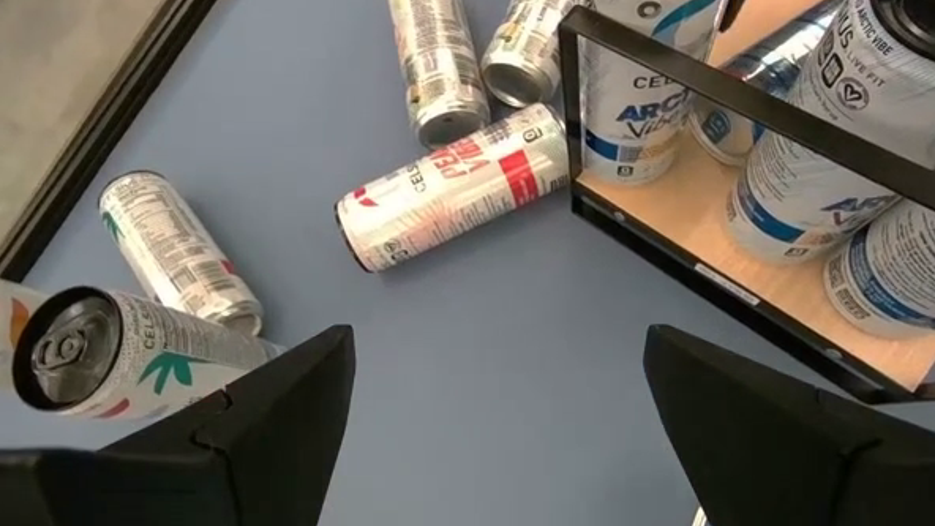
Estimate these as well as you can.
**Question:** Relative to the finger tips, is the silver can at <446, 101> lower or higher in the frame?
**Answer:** higher

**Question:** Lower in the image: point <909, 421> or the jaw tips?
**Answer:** point <909, 421>

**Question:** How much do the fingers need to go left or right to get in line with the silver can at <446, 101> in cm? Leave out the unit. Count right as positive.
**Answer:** -1.6

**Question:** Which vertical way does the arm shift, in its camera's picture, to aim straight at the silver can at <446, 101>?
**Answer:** up

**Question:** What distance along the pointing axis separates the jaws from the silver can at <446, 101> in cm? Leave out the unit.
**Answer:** 26.2

